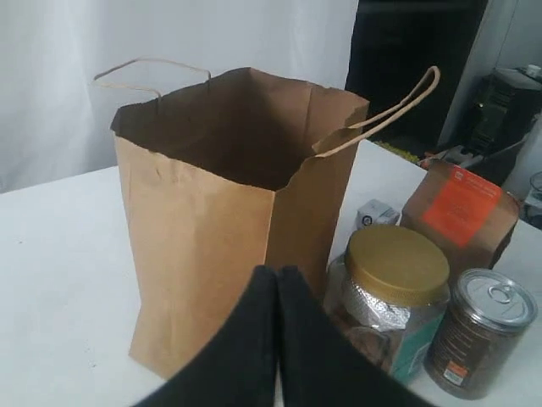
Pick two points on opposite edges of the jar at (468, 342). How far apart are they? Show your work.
True size ~ 13.5 cm
Edges: (440, 386), (509, 279)
Size in the image = sqrt((509 - 440)**2 + (386 - 279)**2) = 127 px
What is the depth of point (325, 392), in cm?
6.2
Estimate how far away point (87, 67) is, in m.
0.725
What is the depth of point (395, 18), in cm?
208.2
